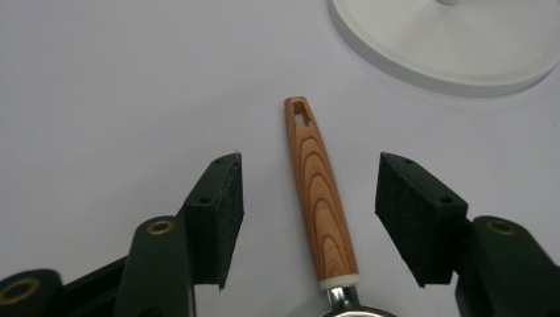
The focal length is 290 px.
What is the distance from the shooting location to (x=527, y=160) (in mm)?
189

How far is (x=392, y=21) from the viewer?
0.818ft

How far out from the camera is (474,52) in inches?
9.23

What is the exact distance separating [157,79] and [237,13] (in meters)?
0.096

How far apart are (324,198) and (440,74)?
5.57 inches

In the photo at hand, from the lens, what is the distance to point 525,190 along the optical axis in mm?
179

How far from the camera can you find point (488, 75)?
218 millimetres

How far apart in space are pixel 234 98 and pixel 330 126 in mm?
71

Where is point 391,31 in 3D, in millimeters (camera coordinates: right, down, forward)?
(94, -108, 241)

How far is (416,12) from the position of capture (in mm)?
256

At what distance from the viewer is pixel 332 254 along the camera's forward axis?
139 millimetres

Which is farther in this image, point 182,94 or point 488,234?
point 182,94

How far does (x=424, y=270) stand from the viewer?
2.98 inches

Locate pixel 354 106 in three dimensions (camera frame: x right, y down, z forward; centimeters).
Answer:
(5.4, -3.8, 20.7)

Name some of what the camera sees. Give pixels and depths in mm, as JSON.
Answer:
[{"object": "wooden handle", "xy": [321, 198], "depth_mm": 153}]

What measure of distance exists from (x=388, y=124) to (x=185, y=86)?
0.149 meters

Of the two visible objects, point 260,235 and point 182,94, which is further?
point 182,94

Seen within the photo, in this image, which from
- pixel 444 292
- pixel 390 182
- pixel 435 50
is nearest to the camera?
pixel 390 182
